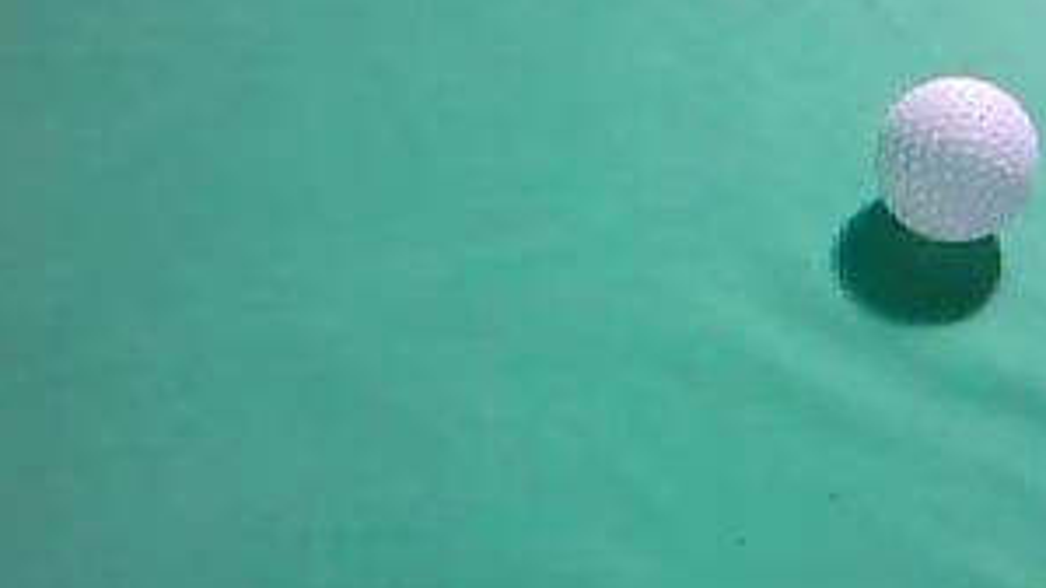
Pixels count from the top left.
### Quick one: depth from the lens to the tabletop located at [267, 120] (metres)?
0.446 m

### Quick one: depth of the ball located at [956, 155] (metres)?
0.407 m

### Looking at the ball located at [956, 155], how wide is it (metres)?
0.039 m

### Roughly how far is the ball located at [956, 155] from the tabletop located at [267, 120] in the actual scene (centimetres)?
17.7 cm

